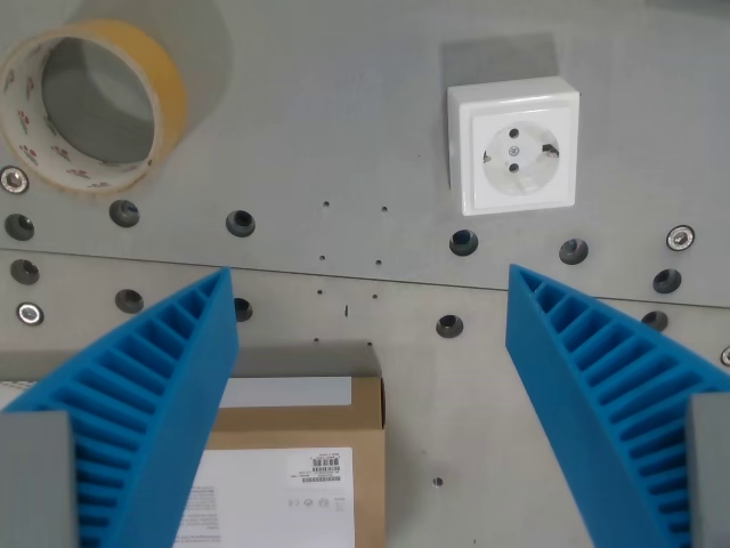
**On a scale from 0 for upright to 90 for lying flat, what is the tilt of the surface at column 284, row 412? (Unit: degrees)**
1 degree

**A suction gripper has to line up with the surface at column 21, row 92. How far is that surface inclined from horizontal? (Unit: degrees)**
89 degrees

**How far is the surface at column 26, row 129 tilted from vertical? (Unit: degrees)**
1 degree

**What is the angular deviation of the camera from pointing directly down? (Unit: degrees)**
25 degrees

